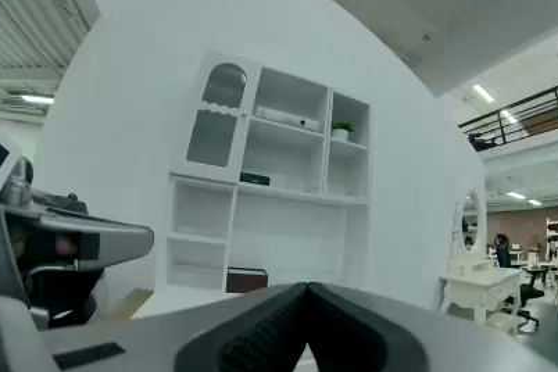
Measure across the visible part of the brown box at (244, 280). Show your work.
Real size ≈ 19.1 cm
Edges: (226, 280), (267, 280)
Apparent size = 267 − 226 = 41 px
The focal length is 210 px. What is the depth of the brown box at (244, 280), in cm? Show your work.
Depth = focal length × real size / apparent size = 210 × 19.1 / 41 = 97.8 cm
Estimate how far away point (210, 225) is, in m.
1.014
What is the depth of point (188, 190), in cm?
99.7
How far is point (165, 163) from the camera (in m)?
0.970
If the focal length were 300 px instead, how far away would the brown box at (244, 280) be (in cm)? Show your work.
Depth = focal length × real size / apparent size = 300 × 19.1 / 41 = 139.8 cm
